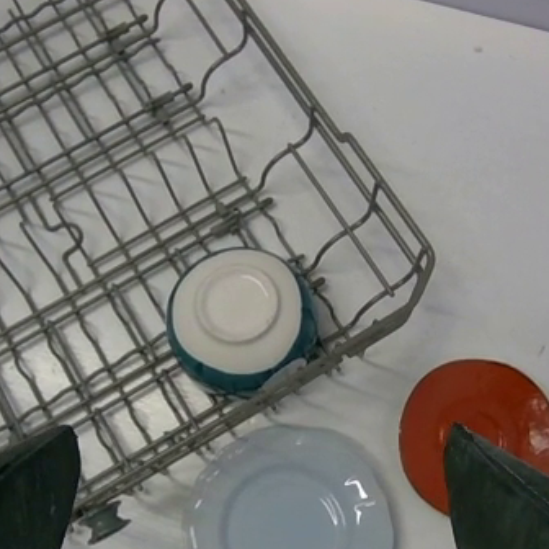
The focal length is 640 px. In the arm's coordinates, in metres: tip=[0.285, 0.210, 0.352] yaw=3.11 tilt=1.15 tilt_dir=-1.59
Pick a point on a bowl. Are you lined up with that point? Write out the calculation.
Bowl: at (241, 311)
Spot straight below the gripper: (294, 511)
Gap right in the image ≈ -0.035 m
Gap up in the image ≈ 0.131 m
Image right, in the arm's axes = (cos(yaw), sin(yaw)) = (cos(3.11), sin(3.11)) = (-1.000, 0.032)
Image up, in the arm's axes = (-sin(yaw), cos(yaw)) = (-0.032, -1.000)
Move = gap right × image right + gap up × image up = -0.035 × (-1.000, 0.032) + 0.131 × (-0.032, -1.000) = (0.031, -0.132) m
Target = tip + move = (0.285, 0.210) + (0.031, -0.132) = (0.316, 0.078) m
Length of the move = √(0.031² + (-0.132)²) = 0.136 m
Lined up (within 0.02 m)? 0.136 ≥ 0.02, so no
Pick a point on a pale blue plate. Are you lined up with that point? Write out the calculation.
Pale blue plate: at (288, 522)
Spot straight below the gripper: (294, 511)
Gap right in the image ≈ -0.005 m
Gap up in the image ≈ -0.007 m
Image right, in the arm's axes = (cos(yaw), sin(yaw)) = (cos(3.11), sin(3.11)) = (-1.000, 0.032)
Image up, in the arm's axes = (-sin(yaw), cos(yaw)) = (-0.032, -1.000)
Move = gap right × image right + gap up × image up = -0.005 × (-1.000, 0.032) + (-0.007) × (-0.032, -1.000) = (0.005, 0.007) m
Target = tip + move = (0.285, 0.210) + (0.005, 0.007) = (0.290, 0.217) m
Length of the move = √(0.005² + 0.007²) = 0.009 m
Lined up (within 0.02 m)? 0.009 < 0.02, so yes
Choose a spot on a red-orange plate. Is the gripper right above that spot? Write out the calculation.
Red-orange plate: at (484, 396)
Spot straight below the gripper: (294, 511)
Gap right in the image ≈ 0.143 m
Gap up in the image ≈ 0.086 m
Image right, in the arm's axes = (cos(yaw), sin(yaw)) = (cos(3.11), sin(3.11)) = (-1.000, 0.032)
Image up, in the arm's axes = (-sin(yaw), cos(yaw)) = (-0.032, -1.000)
Move = gap right × image right + gap up × image up = 0.143 × (-1.000, 0.032) + 0.086 × (-0.032, -1.000) = (-0.146, -0.081) m
Target = tip + move = (0.285, 0.210) + (-0.146, -0.081) = (0.139, 0.129) m
Length of the move = √((-0.146)² + (-0.081)²) = 0.167 m
Lined up (within 0.02 m)? 0.167 ≥ 0.02, so no
